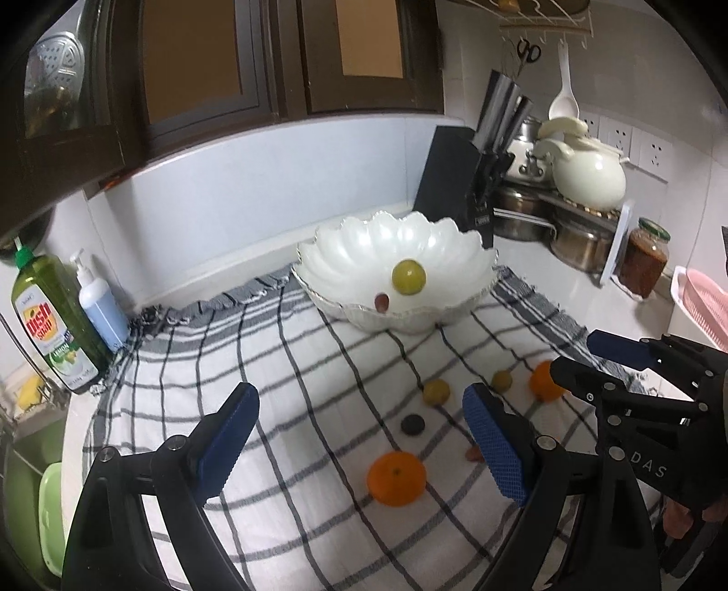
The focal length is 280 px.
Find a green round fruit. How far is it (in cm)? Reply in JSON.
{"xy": [408, 276], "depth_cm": 36.4}
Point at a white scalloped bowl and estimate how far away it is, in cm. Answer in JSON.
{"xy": [342, 269], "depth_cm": 44.0}
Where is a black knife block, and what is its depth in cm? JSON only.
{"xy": [451, 183], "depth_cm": 41.4}
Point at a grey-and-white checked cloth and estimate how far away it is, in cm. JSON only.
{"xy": [296, 520], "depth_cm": 17.5}
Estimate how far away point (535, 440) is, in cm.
6.7
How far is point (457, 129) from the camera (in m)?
0.380
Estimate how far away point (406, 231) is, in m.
0.470
